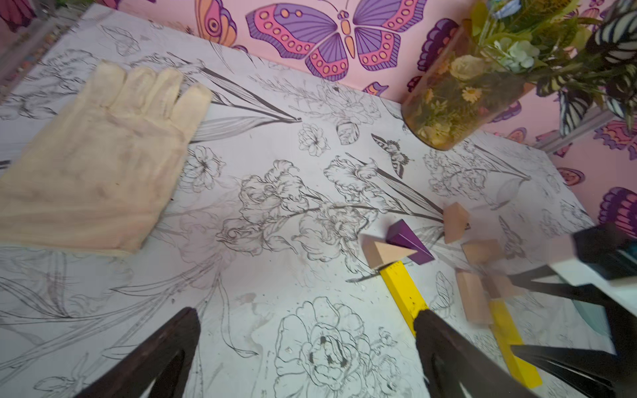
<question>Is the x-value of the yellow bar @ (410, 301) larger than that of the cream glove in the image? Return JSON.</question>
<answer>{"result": "yes"}</answer>
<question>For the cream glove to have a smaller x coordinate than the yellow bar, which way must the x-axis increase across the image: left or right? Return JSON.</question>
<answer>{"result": "right"}</answer>
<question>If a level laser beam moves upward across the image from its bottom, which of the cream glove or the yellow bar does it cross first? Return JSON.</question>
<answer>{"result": "the yellow bar"}</answer>
